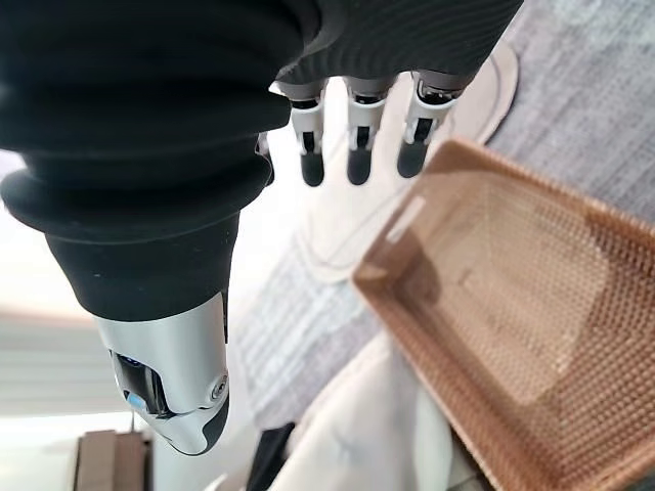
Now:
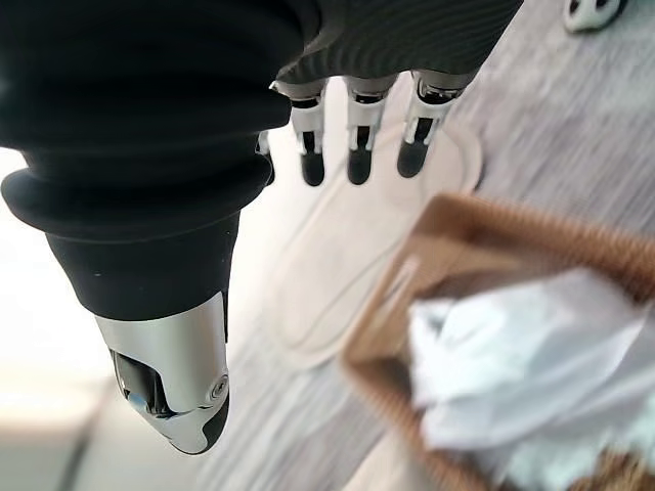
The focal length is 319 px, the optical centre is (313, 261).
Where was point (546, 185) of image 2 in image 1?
[570, 120]
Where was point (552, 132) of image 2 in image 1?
[590, 59]
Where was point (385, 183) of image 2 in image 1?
hidden
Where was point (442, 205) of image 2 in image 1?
[448, 150]
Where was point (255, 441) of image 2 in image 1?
[291, 334]
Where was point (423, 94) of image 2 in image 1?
on the gripper
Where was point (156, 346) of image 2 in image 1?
on the gripper
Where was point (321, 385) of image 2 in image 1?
[344, 296]
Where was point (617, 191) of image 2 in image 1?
[635, 132]
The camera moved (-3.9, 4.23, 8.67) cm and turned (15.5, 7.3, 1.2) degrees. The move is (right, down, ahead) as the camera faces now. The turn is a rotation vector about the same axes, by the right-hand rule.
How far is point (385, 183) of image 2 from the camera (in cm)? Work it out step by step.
In image 1: hidden, so can't triangulate
Depth ≈ 80.7 cm
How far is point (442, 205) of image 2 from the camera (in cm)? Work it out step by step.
In image 1: (448, 150)
Lens distortion: small
With the camera's turn undone = (448, 150) rotated by (-15.5, -7.3, -1.2) degrees = (395, 241)
Disparity in x = 395 - 442 = -47 px
Pixels from centre = 395 - 313 = 82 px
Depth = (focal length × move right - pixels from centre × move ahead) / disparity = (319 × (-3.9) - 82 × 8.67) / (-47) = (-1244.1 - 710.94) / (-47) = -1955.04 / (-47) = 41.6 cm
